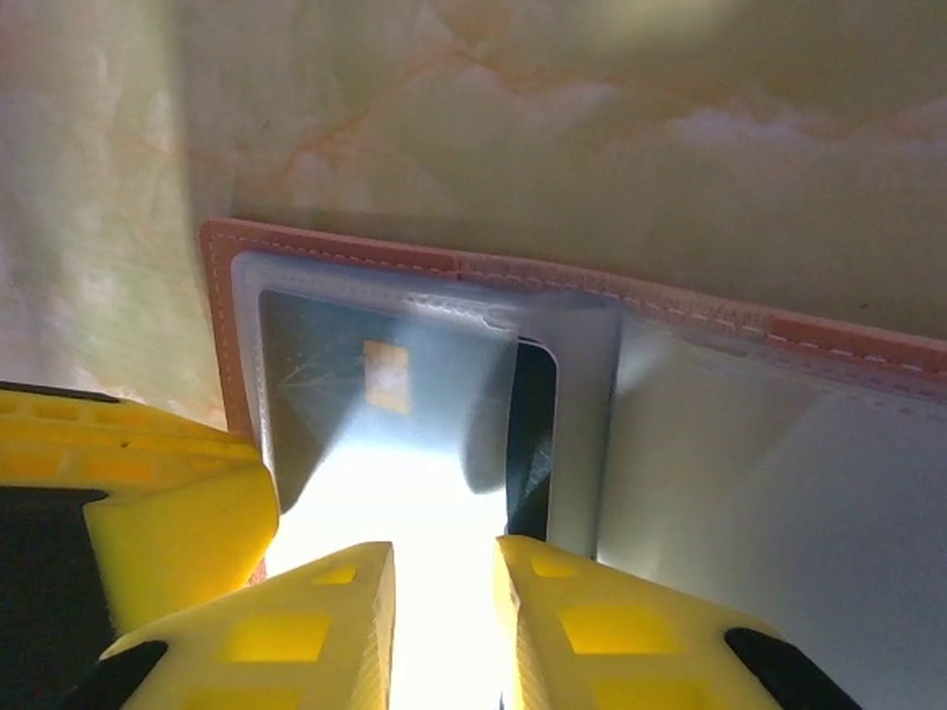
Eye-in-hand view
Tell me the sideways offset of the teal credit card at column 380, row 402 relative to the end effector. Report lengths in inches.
From here, 0.4 in left.

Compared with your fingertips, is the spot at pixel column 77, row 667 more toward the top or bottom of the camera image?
The spot at pixel column 77, row 667 is nearer the bottom of the camera image than the fingertips.

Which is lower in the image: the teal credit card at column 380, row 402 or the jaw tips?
In the image, the jaw tips appear lower than the teal credit card at column 380, row 402.

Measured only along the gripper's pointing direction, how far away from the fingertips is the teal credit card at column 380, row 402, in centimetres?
Roughly 2.4 cm.

